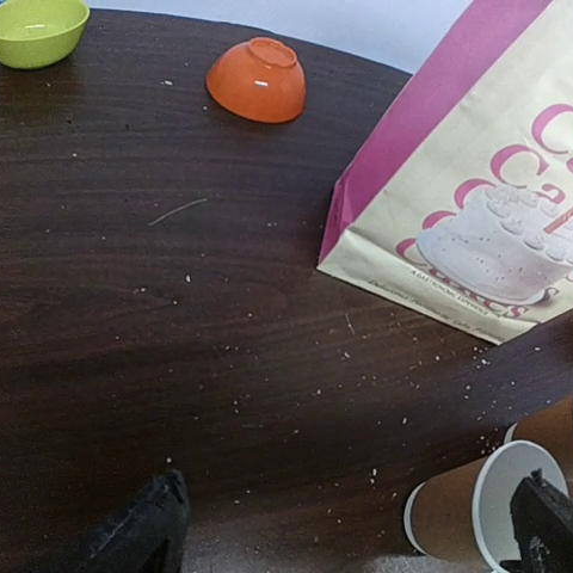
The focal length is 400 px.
### If the gripper pushed the cup sideways away from itself, which way would the cup slide, right or left, from the camera's view?
Right.

### Tapping the cup on its right edge sends it which way, away from the centre or toward the centre of the image?
Toward the centre.

